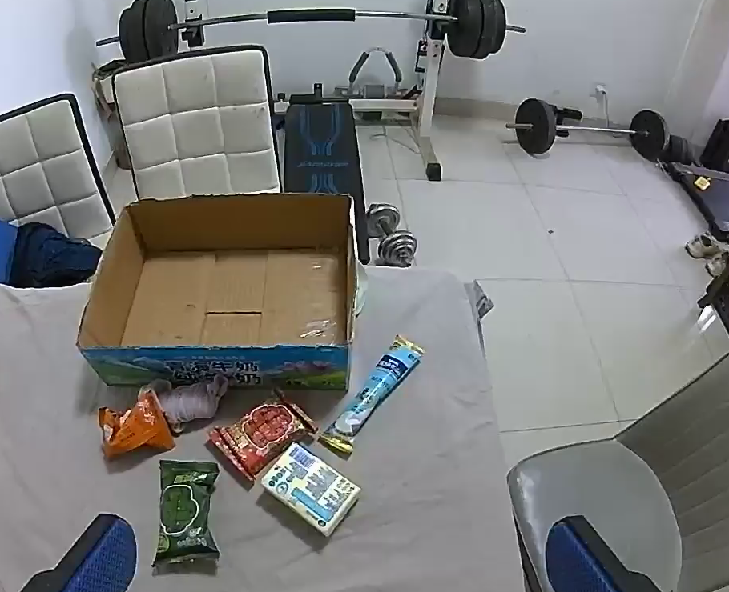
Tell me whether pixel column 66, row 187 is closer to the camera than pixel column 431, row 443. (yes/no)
No
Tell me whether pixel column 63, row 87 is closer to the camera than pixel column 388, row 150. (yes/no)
Yes
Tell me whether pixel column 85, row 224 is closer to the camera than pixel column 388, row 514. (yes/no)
No
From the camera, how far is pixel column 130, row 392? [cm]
54.6
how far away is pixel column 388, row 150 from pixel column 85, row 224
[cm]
131.0
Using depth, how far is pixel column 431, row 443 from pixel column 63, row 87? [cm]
164.2
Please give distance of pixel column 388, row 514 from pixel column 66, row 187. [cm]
101.2
